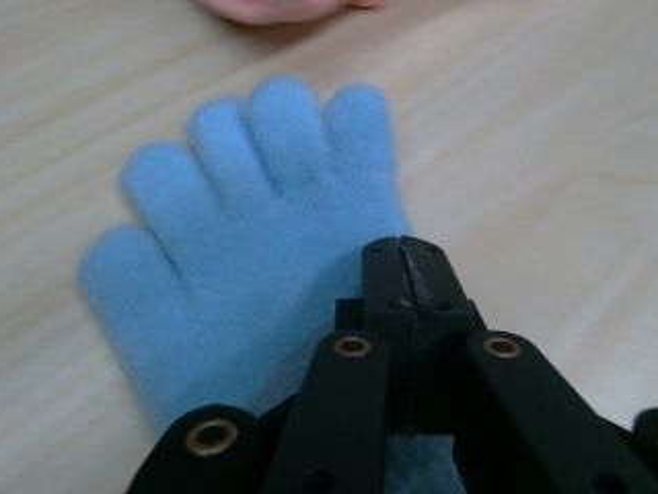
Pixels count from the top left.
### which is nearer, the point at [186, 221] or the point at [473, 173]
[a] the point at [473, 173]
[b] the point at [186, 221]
b

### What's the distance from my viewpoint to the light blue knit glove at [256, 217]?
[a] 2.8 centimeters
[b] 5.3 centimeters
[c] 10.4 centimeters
c

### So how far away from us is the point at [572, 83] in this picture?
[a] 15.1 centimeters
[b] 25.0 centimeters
a

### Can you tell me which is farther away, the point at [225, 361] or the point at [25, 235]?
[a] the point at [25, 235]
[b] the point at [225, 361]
a

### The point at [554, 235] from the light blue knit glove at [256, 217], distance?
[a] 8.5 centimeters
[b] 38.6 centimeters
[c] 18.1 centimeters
a

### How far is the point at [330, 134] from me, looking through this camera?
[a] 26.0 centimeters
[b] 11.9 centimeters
b

